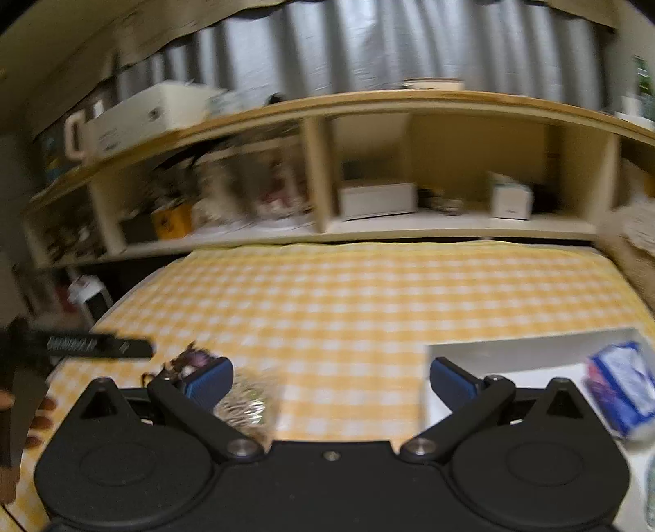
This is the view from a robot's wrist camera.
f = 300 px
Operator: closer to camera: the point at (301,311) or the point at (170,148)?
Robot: The point at (301,311)
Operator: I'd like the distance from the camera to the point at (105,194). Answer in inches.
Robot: 27.9 inches
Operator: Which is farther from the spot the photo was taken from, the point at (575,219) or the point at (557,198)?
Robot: The point at (557,198)
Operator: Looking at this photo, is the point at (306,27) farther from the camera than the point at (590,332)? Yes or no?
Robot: Yes
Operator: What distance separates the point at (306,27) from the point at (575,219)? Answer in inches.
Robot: 36.0 inches
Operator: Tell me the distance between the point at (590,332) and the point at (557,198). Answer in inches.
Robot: 24.4 inches
